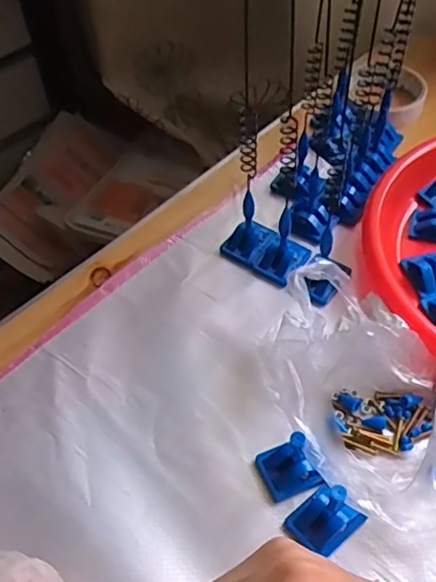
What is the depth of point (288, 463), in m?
0.349
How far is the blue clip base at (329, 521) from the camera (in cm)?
34.6
